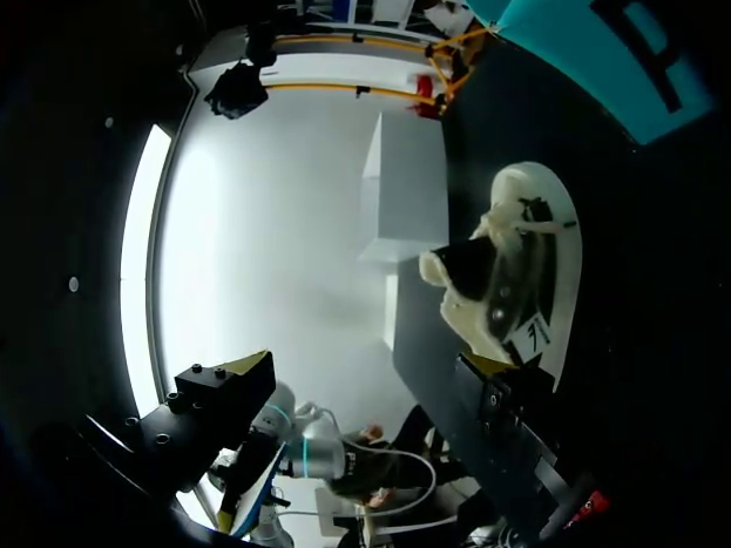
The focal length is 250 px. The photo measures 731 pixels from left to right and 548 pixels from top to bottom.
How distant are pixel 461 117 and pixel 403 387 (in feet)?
5.825

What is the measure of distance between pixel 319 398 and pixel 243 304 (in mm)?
873

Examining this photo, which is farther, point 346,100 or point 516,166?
point 346,100

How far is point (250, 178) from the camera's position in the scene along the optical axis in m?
1.586

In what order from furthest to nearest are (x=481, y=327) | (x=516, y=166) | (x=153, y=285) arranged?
(x=153, y=285), (x=516, y=166), (x=481, y=327)

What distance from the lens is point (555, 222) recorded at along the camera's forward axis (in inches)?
6.21

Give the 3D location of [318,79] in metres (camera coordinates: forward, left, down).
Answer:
(1.719, 0.430, -1.773)

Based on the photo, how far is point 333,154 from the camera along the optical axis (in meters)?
1.666

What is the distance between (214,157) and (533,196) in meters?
2.111

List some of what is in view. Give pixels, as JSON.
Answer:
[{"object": "shoe", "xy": [459, 309]}]

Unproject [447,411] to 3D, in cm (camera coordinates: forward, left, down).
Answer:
(39.7, -15.4, 25.9)

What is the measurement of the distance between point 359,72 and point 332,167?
3.305 feet

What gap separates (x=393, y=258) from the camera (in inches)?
28.39

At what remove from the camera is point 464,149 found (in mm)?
385

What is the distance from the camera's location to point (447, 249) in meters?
0.196

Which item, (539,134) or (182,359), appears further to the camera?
(182,359)

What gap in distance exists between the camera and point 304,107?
1645 mm

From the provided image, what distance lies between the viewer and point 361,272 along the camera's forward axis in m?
1.683
